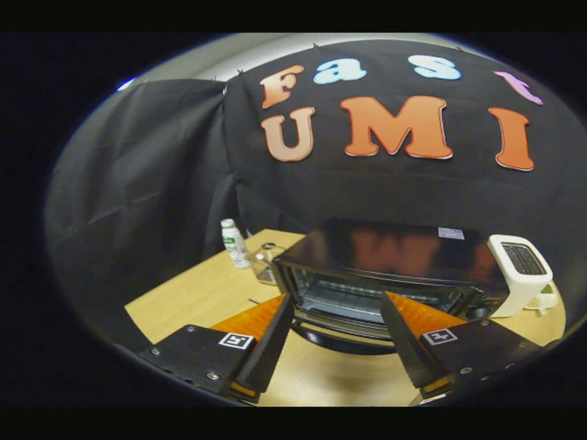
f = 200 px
### How far into the scene is the tabletop near (194,299), counting from the camera?
Roughly 50 cm

### Pixel (443,111) vs pixel (463,264): how much deeper into the scene is the first?
Roughly 16 cm

### What's the range from the camera to pixel (317,358)?
Roughly 27 cm

### I want to know how far the bottle near (233,243) is from the camera.
Roughly 60 cm

### Say whether pixel (405,154) sits closer to the lens than pixel (443,146) does. Reply YES or NO.
NO

### Pixel (230,239): less than 31 cm from camera? Reply YES or NO.
NO

